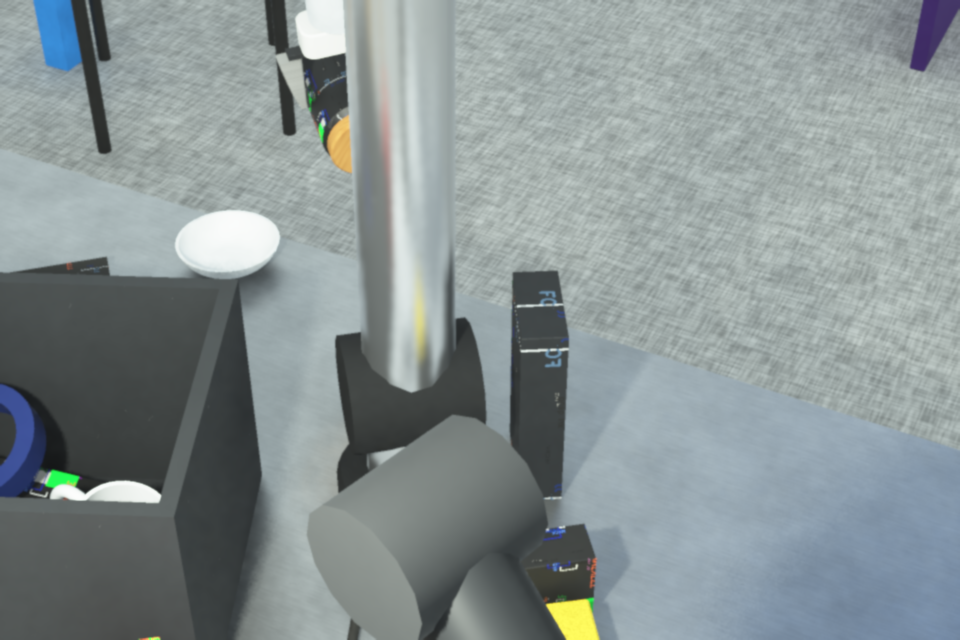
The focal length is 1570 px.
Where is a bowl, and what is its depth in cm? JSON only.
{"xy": [227, 244], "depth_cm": 165.4}
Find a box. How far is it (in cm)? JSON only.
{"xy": [539, 376], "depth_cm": 128.0}
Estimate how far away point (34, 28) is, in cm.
363.1
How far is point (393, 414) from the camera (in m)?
1.249
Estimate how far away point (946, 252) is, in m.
2.970
